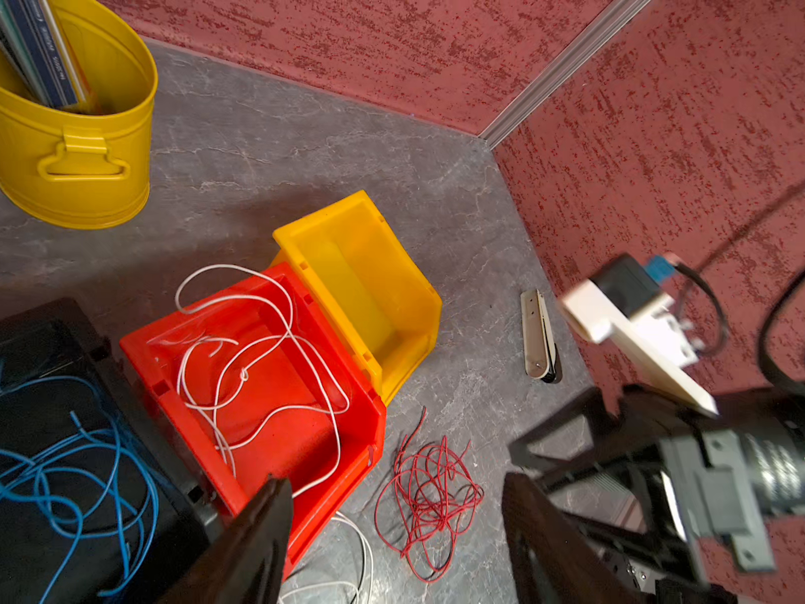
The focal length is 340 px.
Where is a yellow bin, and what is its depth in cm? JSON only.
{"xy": [379, 300], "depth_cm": 40.8}
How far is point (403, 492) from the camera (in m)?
0.342
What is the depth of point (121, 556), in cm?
21.2
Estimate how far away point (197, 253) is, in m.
0.311
